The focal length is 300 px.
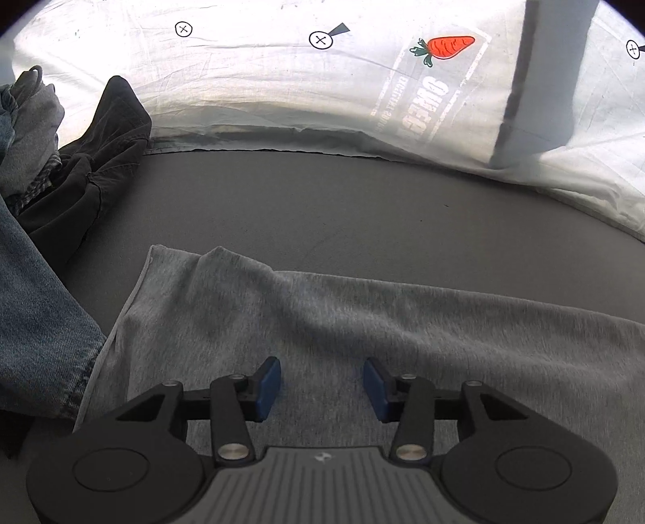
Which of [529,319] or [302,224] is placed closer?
[529,319]

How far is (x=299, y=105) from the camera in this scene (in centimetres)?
33.2

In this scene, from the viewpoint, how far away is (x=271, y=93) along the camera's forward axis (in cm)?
32.5

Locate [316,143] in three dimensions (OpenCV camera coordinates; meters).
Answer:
(-0.005, -0.182, 0.333)

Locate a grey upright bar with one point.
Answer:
(540, 81)

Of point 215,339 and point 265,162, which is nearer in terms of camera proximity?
point 215,339

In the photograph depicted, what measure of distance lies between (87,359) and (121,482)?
0.134m

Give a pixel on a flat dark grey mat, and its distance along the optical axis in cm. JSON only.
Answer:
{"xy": [363, 210], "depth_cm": 26.3}

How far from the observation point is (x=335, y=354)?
0.176m

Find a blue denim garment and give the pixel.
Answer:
(36, 322)

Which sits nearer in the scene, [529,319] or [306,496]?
[306,496]

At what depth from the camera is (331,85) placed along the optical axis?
30.1 cm

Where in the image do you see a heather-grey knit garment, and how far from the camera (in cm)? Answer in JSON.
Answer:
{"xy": [363, 322], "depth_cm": 18.6}

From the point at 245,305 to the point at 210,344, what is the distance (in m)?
0.035

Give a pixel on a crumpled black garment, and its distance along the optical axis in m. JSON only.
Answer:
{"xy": [100, 161], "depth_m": 0.277}

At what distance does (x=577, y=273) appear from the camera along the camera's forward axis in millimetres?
223

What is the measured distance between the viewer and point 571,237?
10.12 inches

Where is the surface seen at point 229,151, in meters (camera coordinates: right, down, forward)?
(-0.116, -0.184, 0.345)

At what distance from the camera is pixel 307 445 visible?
0.470ft

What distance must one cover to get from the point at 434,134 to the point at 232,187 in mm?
244

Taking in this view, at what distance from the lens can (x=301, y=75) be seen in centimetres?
29.9

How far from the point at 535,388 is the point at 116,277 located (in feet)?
1.055
